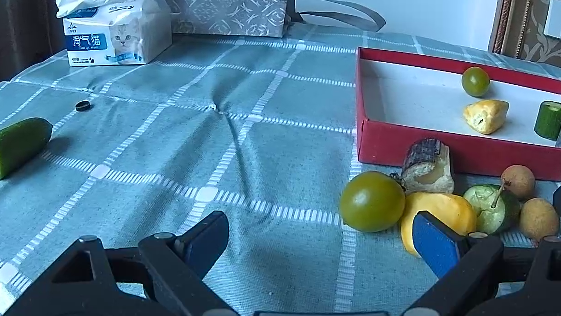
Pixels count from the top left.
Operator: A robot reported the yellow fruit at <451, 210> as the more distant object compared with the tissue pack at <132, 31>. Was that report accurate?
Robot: no
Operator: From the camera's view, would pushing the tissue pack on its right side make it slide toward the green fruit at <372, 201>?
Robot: no
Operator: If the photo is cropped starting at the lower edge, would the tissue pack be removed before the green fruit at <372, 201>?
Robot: no
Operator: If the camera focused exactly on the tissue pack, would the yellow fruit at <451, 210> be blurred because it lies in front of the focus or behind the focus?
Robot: in front of the focus
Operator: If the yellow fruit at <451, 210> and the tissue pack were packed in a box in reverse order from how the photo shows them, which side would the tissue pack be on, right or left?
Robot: right
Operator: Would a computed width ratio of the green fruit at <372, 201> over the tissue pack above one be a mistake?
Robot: yes
